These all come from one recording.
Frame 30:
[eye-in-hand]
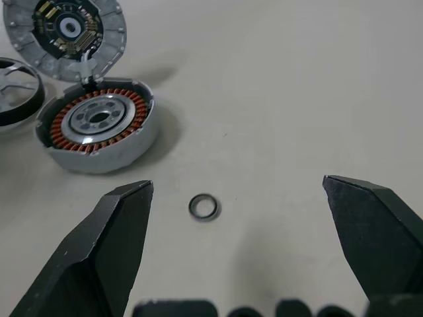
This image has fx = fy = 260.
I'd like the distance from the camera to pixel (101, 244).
Roughly 6.2 cm from the viewpoint.
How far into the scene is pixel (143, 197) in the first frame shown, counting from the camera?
It's 9.3 cm away.
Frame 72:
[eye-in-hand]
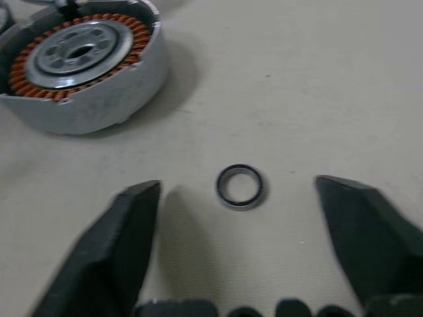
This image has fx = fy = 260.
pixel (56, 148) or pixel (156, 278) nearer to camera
That's pixel (156, 278).
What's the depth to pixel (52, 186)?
Close to 12.8 cm.
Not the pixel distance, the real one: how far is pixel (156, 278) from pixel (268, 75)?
~12.5 cm
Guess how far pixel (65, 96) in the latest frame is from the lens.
12.8 cm from the camera.
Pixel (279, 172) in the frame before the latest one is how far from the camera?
It's 19.9 cm away.
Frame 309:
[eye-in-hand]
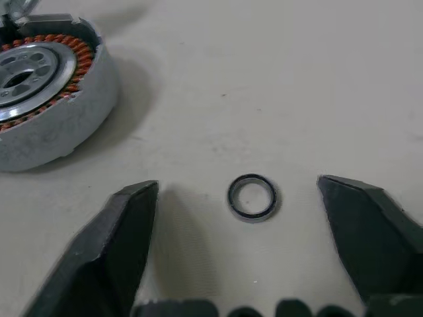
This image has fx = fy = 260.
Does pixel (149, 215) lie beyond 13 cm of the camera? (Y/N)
N
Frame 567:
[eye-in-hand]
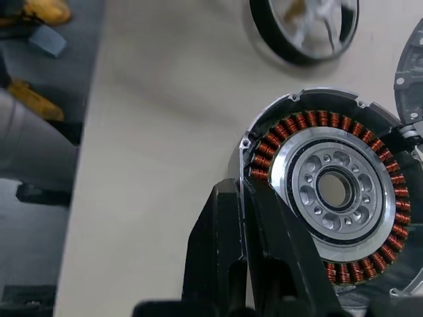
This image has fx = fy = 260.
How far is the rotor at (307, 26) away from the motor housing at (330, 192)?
13.1 cm
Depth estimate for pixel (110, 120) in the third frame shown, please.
About 14.3 cm.
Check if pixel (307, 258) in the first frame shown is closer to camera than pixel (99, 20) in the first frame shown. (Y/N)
Y
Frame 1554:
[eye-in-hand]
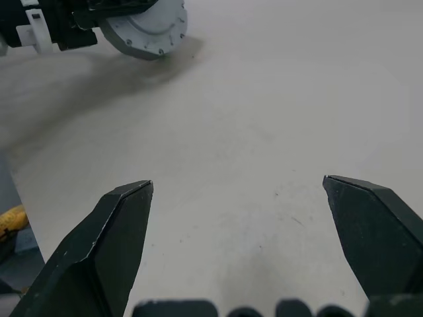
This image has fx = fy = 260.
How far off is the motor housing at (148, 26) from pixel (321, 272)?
About 25.4 cm, straight-line.
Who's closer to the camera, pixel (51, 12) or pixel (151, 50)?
Going with pixel (51, 12).
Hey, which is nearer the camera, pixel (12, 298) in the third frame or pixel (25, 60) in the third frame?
Pixel (12, 298) in the third frame, by the look of it.
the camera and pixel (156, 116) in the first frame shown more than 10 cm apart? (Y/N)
Y
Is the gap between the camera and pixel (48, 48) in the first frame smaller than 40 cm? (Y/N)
Y
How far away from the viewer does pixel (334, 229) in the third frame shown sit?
That's 9.1 cm.
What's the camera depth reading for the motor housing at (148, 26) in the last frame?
It's roughly 25.3 cm from the lens.
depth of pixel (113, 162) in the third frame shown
Estimated at 12.8 cm.
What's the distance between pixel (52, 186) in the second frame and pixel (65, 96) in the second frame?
My estimate is 4.5 cm.
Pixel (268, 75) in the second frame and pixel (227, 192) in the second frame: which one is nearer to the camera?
The closer one is pixel (227, 192) in the second frame.
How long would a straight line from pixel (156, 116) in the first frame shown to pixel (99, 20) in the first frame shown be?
My estimate is 10.4 cm.
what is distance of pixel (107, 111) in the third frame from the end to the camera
Roughly 13.2 cm.
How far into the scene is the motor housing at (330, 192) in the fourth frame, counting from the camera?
About 12.6 cm.
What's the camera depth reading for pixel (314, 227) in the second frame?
It's 10.1 cm away.
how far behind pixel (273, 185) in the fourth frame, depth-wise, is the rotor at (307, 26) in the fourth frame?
I'd say 7.3 cm.
